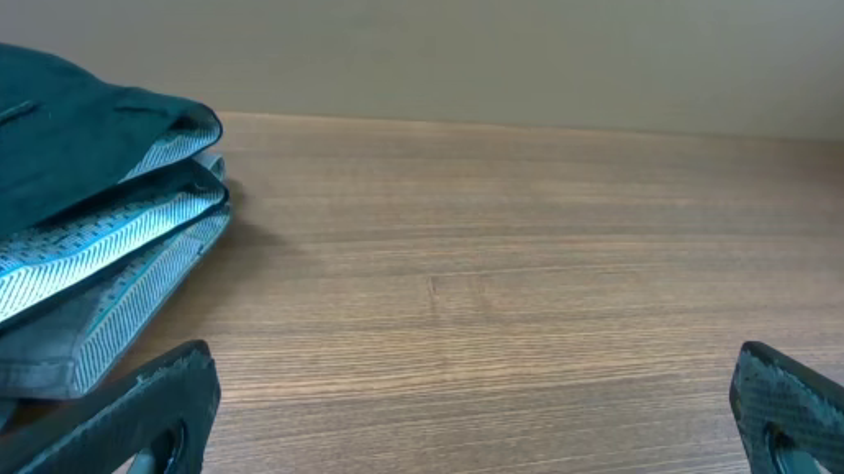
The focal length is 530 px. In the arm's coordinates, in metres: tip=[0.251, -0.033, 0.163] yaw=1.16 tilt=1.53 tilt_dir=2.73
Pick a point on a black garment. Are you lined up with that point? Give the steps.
Black garment: at (58, 130)
Spot straight below the gripper: below the image
Offset right in the image ≈ -0.230 m
Offset up in the image ≈ 0.206 m
Image right, in the arm's axes = (cos(yaw), sin(yaw)) = (cos(1.16), sin(1.16)) = (0.399, 0.917)
Image up, in the arm's axes = (-sin(yaw), cos(yaw)) = (-0.917, 0.399)
Move = offset right · image right + offset up · image up = -0.230 · (0.399, 0.917) + 0.206 · (-0.917, 0.399) = (-0.281, -0.129) m
Target = tip + move = (0.251, -0.033) + (-0.281, -0.129) = (-0.030, -0.162) m
Length of the move = √((-0.281)² + (-0.129)²) = 0.309 m
Lined up (within 0.02 m)? 0.309 ≥ 0.02, so no
